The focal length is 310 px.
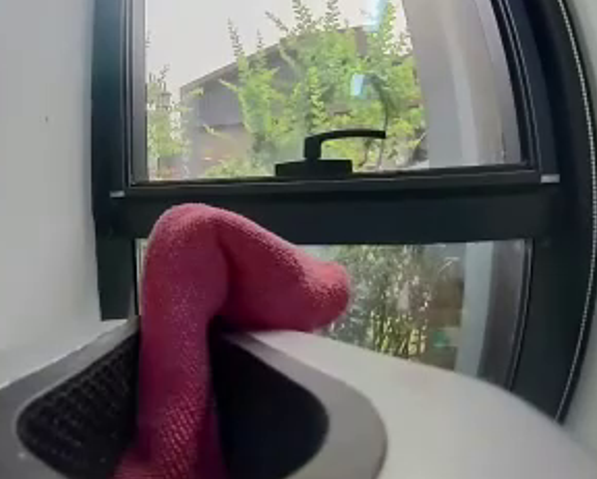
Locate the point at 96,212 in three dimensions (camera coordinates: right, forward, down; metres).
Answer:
(-0.341, 0.460, -0.036)

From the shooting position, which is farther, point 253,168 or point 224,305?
point 253,168

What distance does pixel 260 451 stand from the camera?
0.088 meters

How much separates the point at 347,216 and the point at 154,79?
18.11 inches

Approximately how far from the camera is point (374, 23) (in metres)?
0.498

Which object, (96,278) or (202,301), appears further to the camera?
(96,278)

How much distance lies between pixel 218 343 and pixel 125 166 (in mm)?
490

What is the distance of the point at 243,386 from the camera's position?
93 millimetres

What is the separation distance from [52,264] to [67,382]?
42.9 centimetres

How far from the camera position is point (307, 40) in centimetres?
50.7

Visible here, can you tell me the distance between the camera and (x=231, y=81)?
529 millimetres

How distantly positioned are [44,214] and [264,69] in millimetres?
453

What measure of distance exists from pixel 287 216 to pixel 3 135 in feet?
1.363

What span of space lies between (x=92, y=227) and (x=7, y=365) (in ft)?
1.607

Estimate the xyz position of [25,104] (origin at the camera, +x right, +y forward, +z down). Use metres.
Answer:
(-0.354, 0.281, -0.174)

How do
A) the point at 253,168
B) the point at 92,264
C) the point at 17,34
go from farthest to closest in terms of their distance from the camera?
the point at 253,168
the point at 92,264
the point at 17,34

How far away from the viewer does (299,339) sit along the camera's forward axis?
10.3 cm

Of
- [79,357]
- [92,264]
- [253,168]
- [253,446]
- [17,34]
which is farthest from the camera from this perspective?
[253,168]

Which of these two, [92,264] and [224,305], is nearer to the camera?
[224,305]

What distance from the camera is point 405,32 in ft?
1.637

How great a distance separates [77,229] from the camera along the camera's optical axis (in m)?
0.417

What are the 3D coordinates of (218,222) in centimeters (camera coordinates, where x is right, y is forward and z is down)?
(-2.5, 9.8, -0.5)

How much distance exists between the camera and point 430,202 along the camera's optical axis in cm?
45.7
